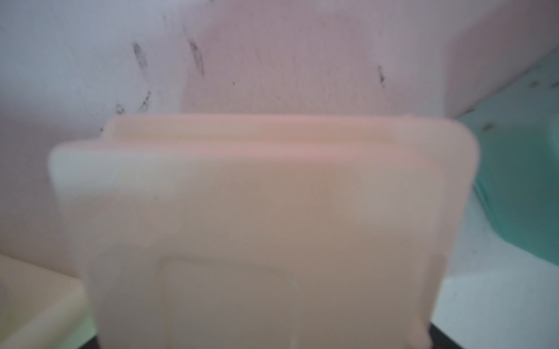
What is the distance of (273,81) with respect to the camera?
0.085m

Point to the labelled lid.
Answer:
(272, 197)

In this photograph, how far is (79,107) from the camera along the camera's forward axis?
3.54 inches

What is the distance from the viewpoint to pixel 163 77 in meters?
0.086

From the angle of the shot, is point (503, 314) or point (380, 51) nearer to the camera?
point (380, 51)

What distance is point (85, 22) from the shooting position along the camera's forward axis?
3.27 inches

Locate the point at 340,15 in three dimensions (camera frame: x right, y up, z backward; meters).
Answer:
(0.027, 0.059, -0.078)

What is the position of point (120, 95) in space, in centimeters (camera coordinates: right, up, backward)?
(-6.9, 3.3, -8.8)

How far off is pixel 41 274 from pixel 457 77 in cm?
21.5

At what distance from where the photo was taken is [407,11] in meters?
0.076

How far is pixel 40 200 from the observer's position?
0.099m

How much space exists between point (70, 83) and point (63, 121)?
0.66 inches

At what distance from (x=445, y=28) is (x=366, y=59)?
0.100ft

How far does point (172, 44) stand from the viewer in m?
0.083

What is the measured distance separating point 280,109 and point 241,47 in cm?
2.9

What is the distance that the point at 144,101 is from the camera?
0.088 meters
